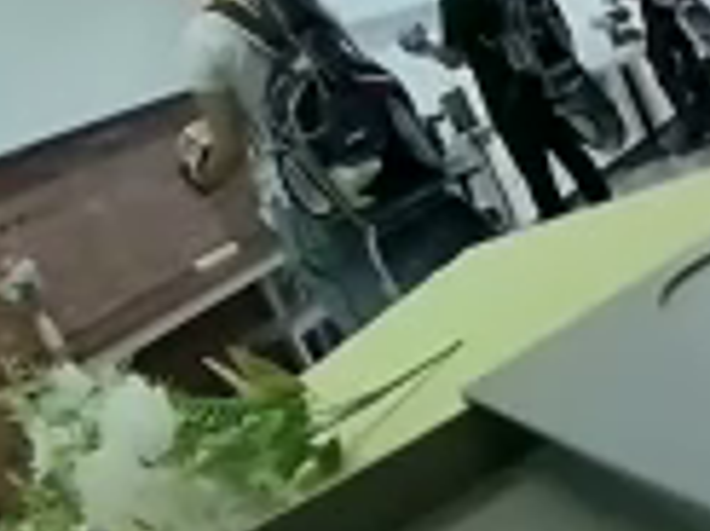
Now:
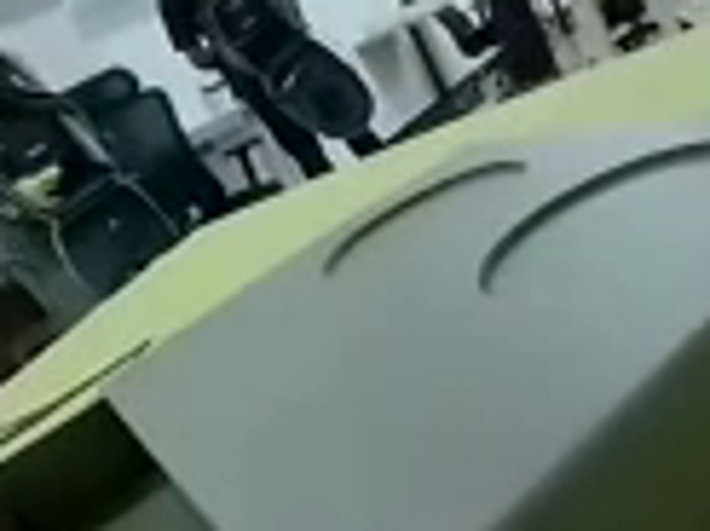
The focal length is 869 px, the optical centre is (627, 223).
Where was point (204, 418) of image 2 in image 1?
[609, 410]
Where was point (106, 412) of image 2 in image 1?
[484, 415]
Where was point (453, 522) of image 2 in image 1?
out of view
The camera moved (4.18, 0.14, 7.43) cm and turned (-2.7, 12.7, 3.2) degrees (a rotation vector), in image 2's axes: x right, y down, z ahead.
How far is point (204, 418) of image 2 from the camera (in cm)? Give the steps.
In image 1: (609, 410)
Lens distortion: too large to triangulate
Depth ≈ 20.7 cm
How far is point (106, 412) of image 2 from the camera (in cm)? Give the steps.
In image 1: (484, 415)
Lens distortion: too large to triangulate
Depth ≈ 27.4 cm
